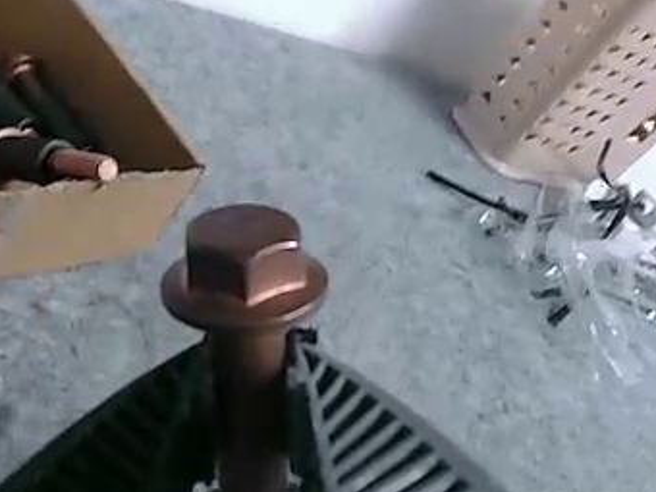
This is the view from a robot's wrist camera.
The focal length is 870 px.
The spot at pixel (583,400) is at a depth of 46.5cm.
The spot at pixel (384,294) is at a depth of 42.9cm.
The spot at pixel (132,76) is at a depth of 34.3cm.
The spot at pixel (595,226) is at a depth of 57.4cm.
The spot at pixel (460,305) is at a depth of 46.2cm.
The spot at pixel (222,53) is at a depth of 51.7cm.
